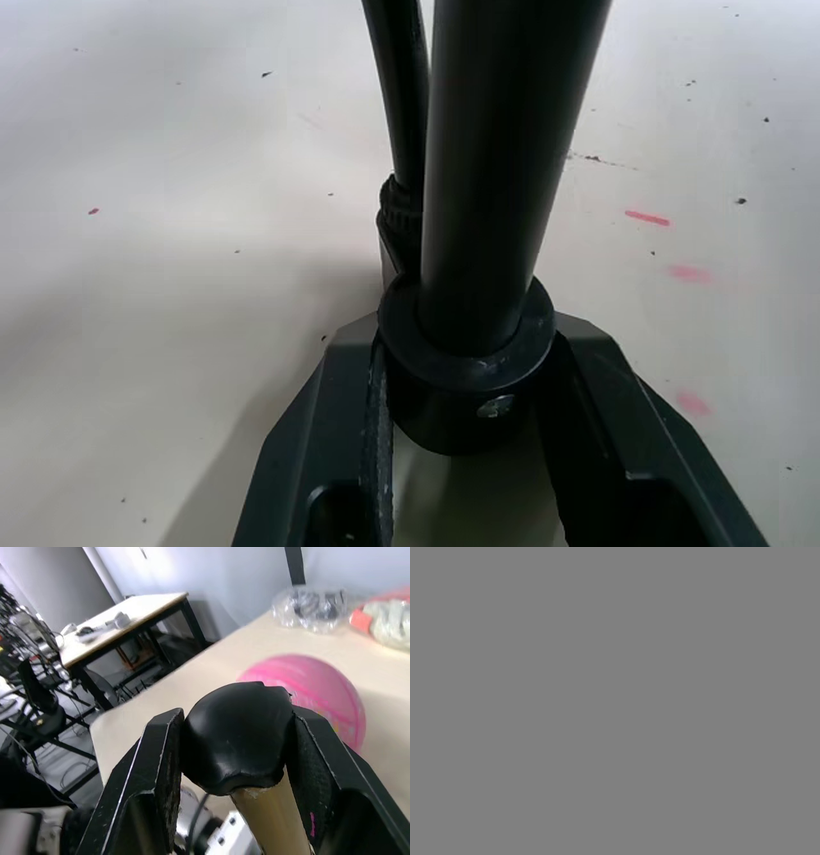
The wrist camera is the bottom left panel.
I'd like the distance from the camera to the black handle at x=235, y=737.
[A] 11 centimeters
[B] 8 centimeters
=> B
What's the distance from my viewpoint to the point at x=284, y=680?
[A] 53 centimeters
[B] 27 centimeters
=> B
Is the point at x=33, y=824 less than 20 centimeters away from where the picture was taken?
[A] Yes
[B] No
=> B
